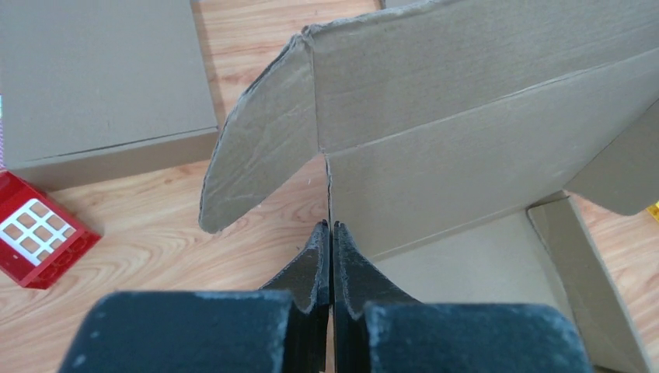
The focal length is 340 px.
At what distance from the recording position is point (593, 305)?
34.7 cm

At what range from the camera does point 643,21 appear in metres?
0.15

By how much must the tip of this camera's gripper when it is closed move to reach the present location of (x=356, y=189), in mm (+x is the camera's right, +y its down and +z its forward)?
(13, -17, 34)

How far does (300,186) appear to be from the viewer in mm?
390

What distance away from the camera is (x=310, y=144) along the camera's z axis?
132 millimetres

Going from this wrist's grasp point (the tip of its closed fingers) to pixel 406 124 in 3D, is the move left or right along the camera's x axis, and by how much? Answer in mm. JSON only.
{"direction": "right", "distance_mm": 32}

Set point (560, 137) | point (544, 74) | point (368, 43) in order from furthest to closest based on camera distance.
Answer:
point (560, 137) → point (544, 74) → point (368, 43)

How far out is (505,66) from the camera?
138 mm

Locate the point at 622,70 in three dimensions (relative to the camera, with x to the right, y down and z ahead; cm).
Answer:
(15.2, -6.3, 17.5)

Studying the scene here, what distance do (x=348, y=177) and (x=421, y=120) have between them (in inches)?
1.74

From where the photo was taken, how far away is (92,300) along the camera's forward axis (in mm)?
316

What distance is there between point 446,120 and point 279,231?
0.25 metres

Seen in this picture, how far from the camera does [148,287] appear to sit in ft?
1.08

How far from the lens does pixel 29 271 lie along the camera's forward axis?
31.0 cm

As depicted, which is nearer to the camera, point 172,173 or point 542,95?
point 542,95

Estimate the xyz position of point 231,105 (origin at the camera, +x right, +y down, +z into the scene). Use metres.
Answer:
(-0.127, -0.103, 0.410)

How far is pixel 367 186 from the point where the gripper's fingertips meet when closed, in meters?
0.04

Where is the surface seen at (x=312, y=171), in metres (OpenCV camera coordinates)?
(-0.027, -0.022, 0.400)

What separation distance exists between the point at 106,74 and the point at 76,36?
5.6cm

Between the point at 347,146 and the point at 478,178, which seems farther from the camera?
the point at 478,178

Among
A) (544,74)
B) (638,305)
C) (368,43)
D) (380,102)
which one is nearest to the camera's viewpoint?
(368,43)

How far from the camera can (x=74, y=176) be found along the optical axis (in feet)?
1.07

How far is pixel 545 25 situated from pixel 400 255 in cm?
27.2

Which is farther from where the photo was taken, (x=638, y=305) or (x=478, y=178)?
(x=638, y=305)

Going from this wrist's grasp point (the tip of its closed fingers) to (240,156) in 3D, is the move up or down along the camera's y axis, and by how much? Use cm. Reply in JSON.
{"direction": "up", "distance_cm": 2.9}

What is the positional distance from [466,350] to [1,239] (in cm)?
43.9

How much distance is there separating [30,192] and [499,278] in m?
0.50
